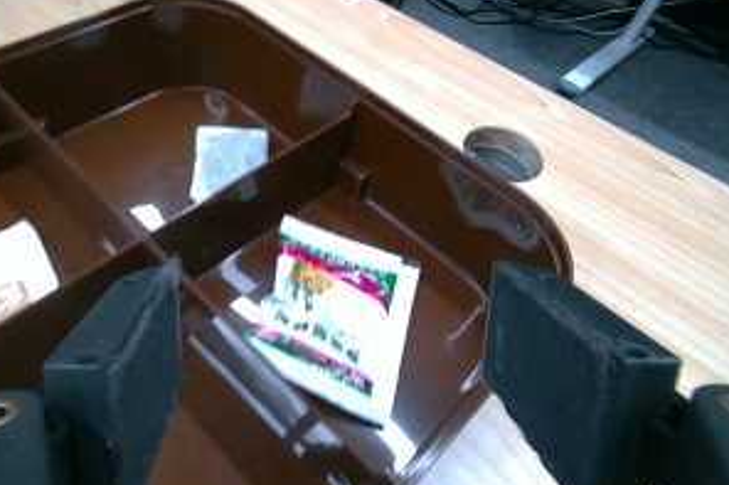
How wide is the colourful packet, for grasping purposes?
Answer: about 2.6 inches
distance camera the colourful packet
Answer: about 9.1 inches
